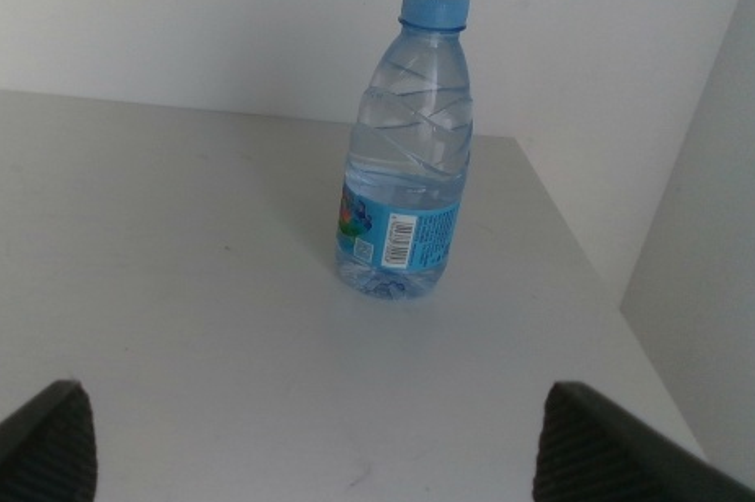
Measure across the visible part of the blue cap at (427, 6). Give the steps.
Physical size ≈ 3.1 cm
Opposite edges: (402, 2), (467, 13)
Size in pixels = √((467 − 402)² + (13 − 2)²) = 66 px
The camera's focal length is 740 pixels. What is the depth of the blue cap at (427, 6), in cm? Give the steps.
Depth = focal length × physical size ÷ size in pixels = 740 × 3.1 ÷ 66 = 34.8 cm
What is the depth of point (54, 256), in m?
0.430
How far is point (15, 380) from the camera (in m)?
0.342
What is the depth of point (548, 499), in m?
0.114
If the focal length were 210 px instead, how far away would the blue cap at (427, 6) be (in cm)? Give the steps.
Depth = focal length × physical size ÷ size in pixels = 210 × 3.1 ÷ 66 = 9.9 cm
